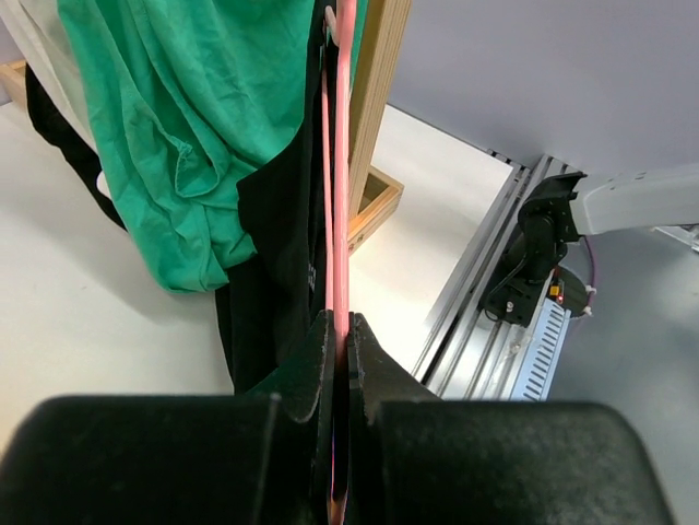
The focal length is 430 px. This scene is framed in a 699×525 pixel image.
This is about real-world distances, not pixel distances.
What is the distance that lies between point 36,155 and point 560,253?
28.49 inches

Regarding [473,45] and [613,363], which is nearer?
[613,363]

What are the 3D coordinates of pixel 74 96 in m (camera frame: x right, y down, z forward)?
(-0.238, -0.146, 0.362)

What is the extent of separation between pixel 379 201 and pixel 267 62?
233 millimetres

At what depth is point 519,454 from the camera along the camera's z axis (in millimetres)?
31

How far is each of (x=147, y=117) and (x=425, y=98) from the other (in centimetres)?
65.0

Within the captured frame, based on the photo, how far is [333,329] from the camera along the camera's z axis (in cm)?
12.1

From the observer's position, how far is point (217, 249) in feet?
1.403

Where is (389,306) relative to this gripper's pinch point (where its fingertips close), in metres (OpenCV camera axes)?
(0.051, 0.032, 0.395)

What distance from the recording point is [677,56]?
0.612 m

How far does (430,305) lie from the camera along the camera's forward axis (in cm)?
55.7

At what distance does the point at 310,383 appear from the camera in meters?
0.083

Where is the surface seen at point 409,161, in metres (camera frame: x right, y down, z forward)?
(0.099, -0.180, 0.730)

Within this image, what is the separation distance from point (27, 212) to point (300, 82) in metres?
0.385

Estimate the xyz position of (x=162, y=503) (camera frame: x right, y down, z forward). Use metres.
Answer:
(-0.013, 0.016, 0.029)

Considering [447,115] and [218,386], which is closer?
[218,386]

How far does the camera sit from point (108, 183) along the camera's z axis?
1.195 ft

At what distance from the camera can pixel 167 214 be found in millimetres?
400

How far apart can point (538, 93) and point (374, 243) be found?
0.427m

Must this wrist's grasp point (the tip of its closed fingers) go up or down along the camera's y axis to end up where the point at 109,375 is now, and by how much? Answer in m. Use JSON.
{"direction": "down", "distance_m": 0.092}

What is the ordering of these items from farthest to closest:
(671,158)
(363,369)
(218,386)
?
(671,158) > (218,386) > (363,369)

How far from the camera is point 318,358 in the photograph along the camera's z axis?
0.097 metres

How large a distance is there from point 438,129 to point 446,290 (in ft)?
1.460

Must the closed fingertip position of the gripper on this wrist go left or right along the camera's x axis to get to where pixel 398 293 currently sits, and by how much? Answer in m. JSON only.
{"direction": "right", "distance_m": 0.063}

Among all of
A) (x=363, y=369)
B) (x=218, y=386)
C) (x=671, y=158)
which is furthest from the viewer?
(x=671, y=158)

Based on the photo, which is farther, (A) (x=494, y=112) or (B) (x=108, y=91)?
(A) (x=494, y=112)

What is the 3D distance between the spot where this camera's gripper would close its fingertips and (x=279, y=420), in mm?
114
